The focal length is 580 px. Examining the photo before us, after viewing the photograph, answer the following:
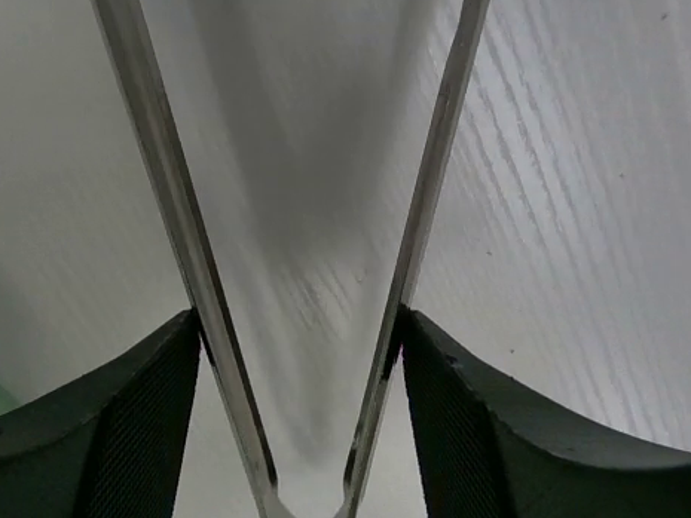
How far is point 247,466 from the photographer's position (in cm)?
19.9

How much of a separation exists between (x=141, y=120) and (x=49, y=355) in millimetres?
84

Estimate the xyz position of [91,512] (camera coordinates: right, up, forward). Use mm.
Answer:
(-33, -33, 74)

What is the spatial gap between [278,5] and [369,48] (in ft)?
0.079

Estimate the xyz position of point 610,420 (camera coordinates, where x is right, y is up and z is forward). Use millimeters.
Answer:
(85, -52, 192)

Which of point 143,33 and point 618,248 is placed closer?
point 143,33

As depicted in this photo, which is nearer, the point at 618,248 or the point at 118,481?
the point at 118,481

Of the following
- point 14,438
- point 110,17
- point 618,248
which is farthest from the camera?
point 618,248

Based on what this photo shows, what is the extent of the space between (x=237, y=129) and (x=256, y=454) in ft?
0.363

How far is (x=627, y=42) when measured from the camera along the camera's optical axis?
142 millimetres

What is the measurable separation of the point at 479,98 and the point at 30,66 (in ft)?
0.376

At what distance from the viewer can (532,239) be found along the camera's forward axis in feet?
0.540

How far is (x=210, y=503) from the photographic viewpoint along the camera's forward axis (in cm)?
20.7

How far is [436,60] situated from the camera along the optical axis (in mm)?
143

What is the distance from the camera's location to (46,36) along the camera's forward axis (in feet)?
0.456

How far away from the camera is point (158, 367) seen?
105 mm

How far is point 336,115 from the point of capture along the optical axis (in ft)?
0.488

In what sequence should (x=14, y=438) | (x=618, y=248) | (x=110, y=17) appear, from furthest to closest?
1. (x=618, y=248)
2. (x=110, y=17)
3. (x=14, y=438)

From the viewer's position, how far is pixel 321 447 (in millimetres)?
196

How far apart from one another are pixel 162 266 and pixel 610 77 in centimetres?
12.9

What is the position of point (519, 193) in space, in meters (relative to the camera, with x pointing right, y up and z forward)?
(0.047, 0.018, 0.159)

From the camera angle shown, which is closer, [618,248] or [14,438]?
[14,438]

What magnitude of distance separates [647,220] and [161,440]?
13.6 centimetres
